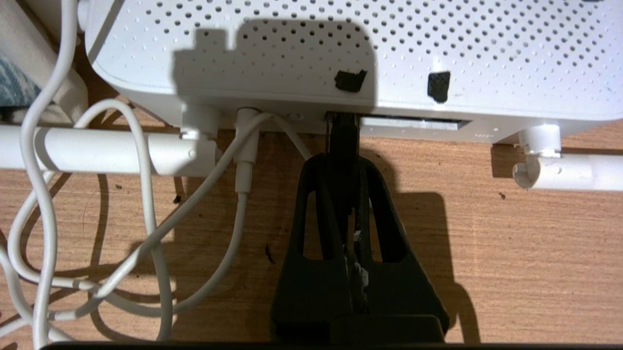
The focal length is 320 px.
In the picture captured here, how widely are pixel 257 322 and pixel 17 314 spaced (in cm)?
8.3

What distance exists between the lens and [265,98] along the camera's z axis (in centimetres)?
9.5

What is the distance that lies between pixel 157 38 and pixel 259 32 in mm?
31

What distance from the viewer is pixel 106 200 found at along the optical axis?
0.119m

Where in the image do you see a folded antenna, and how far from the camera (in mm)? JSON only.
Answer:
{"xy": [101, 150], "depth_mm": 100}

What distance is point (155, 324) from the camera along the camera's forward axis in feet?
0.371

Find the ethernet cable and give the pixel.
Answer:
(343, 141)

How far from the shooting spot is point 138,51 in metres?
0.095

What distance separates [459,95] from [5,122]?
146mm

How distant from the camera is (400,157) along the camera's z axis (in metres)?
0.135

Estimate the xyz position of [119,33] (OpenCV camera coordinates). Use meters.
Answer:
(-0.059, -0.044, 0.095)

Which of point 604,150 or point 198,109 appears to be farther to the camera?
point 604,150

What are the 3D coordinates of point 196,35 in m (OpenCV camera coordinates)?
(-0.036, -0.044, 0.097)

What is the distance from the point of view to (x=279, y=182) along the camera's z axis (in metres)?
0.127

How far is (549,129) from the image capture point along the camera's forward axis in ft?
0.374

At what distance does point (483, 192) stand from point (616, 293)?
0.071 metres

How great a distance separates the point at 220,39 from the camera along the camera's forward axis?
0.097 meters

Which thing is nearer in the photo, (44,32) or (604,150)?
(44,32)

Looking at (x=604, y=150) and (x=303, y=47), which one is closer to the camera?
(x=303, y=47)
